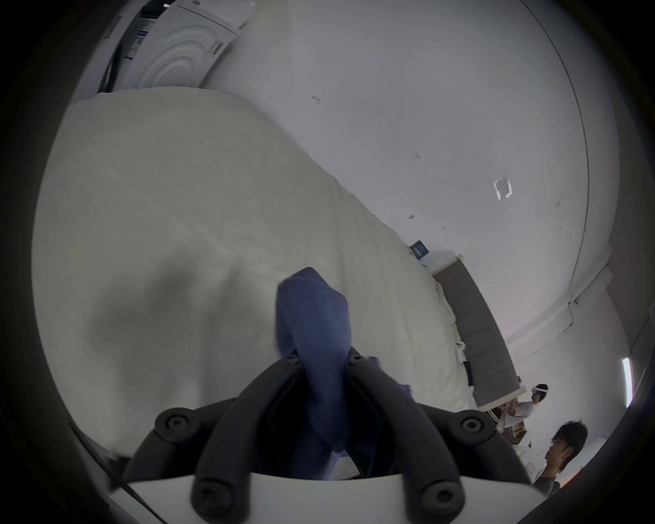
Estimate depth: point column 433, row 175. Point column 433, row 175 sits about 106 centimeters away.
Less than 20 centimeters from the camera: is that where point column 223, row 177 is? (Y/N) N.
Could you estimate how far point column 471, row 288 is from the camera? It's roughly 118 centimeters from the lens.
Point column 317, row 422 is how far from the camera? About 7 centimeters.
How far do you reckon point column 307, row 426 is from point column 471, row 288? Around 155 centimeters, point to point.
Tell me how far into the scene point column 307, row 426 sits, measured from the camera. 7 centimeters, roughly.
